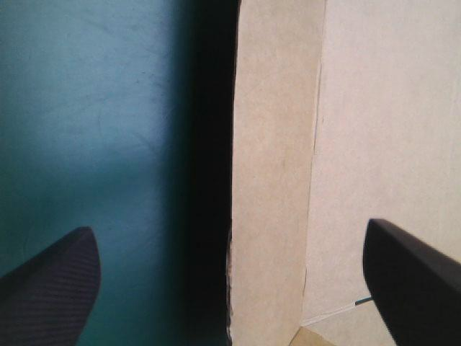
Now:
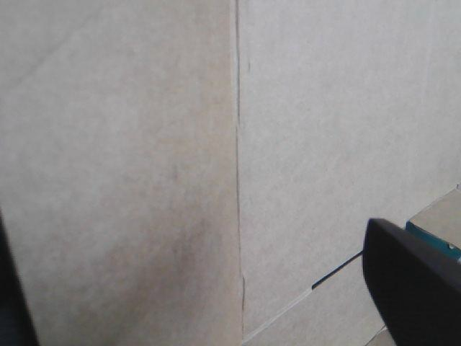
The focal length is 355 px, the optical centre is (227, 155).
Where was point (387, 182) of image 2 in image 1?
[421, 235]
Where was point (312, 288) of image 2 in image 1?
[355, 304]
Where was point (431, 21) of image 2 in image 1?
[451, 114]
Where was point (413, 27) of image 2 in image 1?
[437, 116]
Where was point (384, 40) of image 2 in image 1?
[414, 121]
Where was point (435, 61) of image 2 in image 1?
[457, 145]
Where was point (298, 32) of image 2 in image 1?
[354, 106]
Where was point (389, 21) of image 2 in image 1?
[417, 110]
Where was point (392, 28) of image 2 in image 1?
[419, 114]
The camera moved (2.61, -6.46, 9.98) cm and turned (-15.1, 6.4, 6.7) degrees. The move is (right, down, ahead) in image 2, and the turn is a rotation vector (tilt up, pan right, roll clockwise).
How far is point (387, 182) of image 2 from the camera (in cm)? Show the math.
In image 1: (421, 235)
Lens distortion: small
Corrected for the turn = (421, 235) rotated by (15.1, -6.4, -6.7) degrees = (372, 119)
Shift in y = 119 − 182 = -63 px
Pixels from centre = 119 − 155 = -36 px
Depth = (focal length × move down − pixels from centre × move ahead) / shift = (355 × (-6.46) − (-36) × 9.98) / (-63) = (-2293.3 − (-359.28)) / (-63) = -1934.02 / (-63) = 30.7 cm
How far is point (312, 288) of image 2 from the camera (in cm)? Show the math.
In image 1: (355, 304)
Lens distortion: small
Corrected for the turn = (355, 304) rotated by (15.1, -6.4, -6.7) degrees = (315, 188)
Shift in y = 188 − 288 = -100 px
Pixels from centre = 188 − 155 = 33 px
Depth = (focal length × move down − pixels from centre × move ahead) / shift = (355 × (-6.46) − 33 × 9.98) / (-100) = (-2293.3 − 329.34) / (-100) = -2622.64 / (-100) = 26.2 cm
